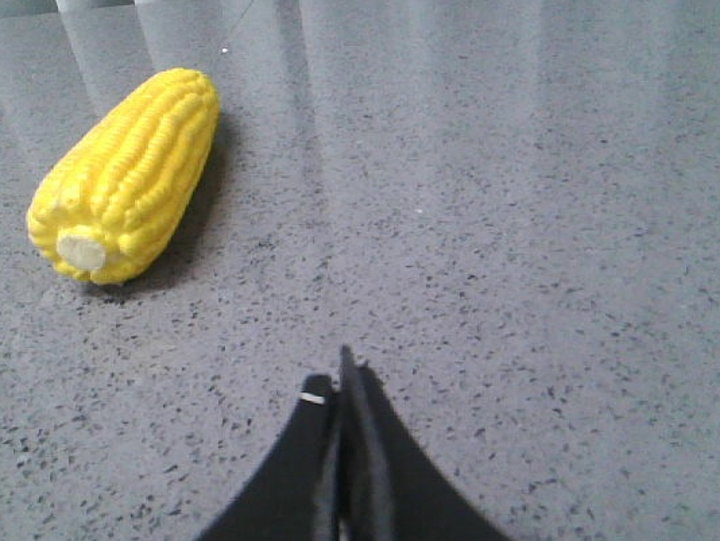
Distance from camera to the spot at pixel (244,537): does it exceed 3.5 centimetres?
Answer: yep
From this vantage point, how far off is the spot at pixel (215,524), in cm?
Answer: 7.3 centimetres
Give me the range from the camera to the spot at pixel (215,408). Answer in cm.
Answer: 19.8 centimetres
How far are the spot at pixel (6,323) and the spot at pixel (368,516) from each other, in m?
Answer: 0.213 metres
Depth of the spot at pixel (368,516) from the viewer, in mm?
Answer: 74 millimetres
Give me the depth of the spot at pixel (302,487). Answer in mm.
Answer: 79 millimetres
